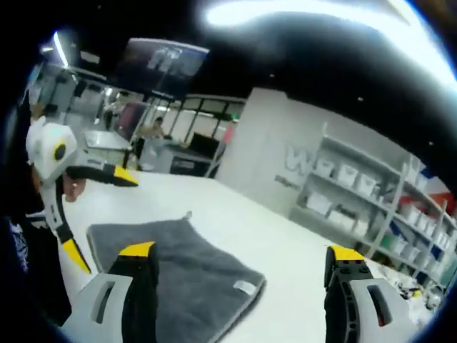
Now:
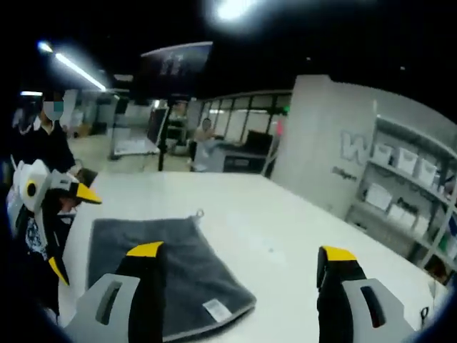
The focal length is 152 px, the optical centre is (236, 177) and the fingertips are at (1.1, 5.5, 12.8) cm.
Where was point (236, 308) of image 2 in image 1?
[257, 283]
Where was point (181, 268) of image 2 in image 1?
[198, 260]
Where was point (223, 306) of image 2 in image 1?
[248, 284]
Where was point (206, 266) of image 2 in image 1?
[217, 257]
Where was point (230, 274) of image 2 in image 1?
[239, 261]
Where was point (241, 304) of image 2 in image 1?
[258, 280]
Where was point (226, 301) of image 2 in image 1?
[248, 280]
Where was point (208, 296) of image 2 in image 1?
[233, 280]
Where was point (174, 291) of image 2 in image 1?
[206, 279]
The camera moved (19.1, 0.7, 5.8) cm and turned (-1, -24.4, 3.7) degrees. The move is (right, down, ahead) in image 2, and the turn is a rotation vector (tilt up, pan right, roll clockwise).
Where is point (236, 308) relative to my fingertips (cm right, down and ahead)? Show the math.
In image 1: (257, 283)
Lens distortion: too large to triangulate
Depth by eye ≈ 20.3 cm
Right of the camera ≈ -0.1 cm
Down from the camera ≈ 24.1 cm
From the fingertips = (right, down, depth) − fingertips = (-0.1, 24.1, 20.3) − (1.1, 5.5, 12.8) = (-1.2, 18.6, 7.5) cm
Between the fingers? no
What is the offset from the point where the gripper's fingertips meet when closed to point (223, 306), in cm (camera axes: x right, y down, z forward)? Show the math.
In image 1: (248, 284)
Lens distortion: too large to triangulate
Depth by eye ≈ 20.0 cm
Right of the camera ≈ -2.5 cm
Down from the camera ≈ 23.4 cm
From the fingertips = (right, down, depth) − fingertips = (-2.5, 23.4, 20.0) − (1.1, 5.5, 12.8) = (-3.6, 17.9, 7.2) cm
Between the fingers? no
